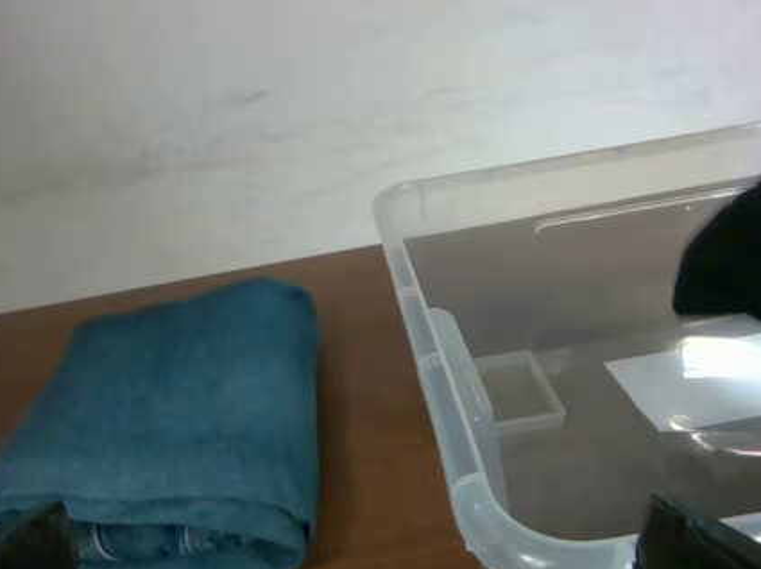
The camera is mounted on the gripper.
how far from the container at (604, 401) are the gripper tips right now
Tell me briefly.
My estimate: 30.2 cm.
Operator question: is the blue garment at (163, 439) on the right of the gripper? Answer yes or no.
No.
What forward distance along the gripper's pointing direction separates the fingertips from the blue garment? Answer in a sentence.
The blue garment is 18.6 cm ahead.
